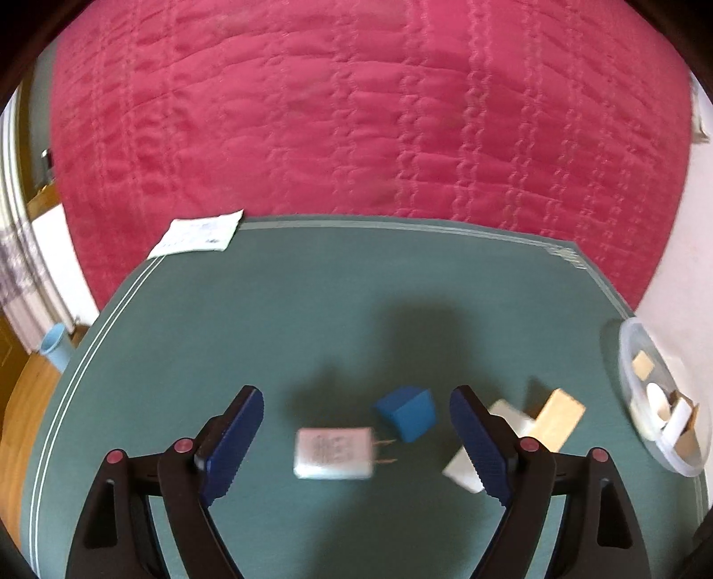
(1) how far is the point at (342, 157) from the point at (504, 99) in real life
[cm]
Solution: 28.5 centimeters
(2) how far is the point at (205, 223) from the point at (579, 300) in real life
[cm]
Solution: 58.5 centimeters
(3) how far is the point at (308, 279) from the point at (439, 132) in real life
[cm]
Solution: 30.2 centimeters
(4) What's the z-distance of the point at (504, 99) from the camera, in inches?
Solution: 11.3 inches
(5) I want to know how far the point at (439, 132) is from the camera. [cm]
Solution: 34.2 centimeters
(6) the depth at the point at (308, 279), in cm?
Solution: 29.6 centimeters
